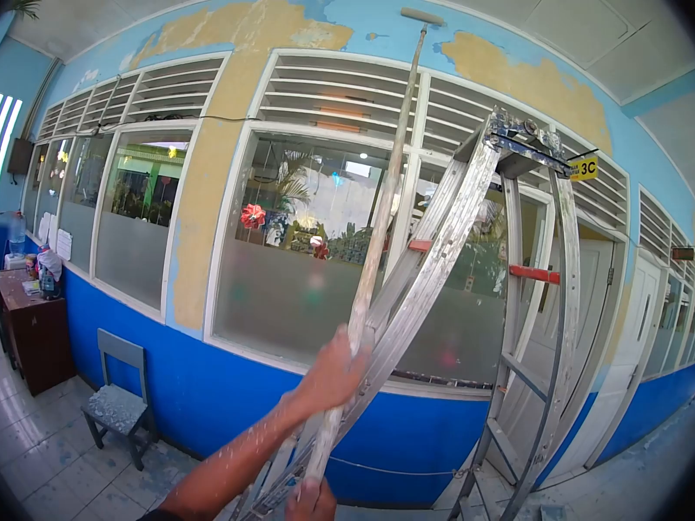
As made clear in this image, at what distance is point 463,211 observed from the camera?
0.447m

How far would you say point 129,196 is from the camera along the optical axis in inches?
137.50

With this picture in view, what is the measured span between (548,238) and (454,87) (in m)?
0.892

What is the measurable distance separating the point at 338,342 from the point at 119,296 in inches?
69.01

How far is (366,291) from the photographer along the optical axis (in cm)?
39.1

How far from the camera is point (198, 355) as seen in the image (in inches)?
46.10

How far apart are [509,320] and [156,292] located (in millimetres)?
1656

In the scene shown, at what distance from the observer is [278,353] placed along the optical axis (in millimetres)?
1188

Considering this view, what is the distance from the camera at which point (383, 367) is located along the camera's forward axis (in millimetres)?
462

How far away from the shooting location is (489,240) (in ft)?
10.486

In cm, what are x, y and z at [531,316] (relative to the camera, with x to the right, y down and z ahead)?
(92.4, 28.9, 108.7)

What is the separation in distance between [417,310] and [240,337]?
100.4 cm

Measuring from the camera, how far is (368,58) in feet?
3.432

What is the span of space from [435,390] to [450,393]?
8.2 centimetres

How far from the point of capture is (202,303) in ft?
3.788

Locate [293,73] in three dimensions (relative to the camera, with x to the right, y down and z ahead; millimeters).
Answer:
(-286, -1006, 1159)

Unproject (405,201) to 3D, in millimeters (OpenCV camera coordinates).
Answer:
(245, -245, 1079)
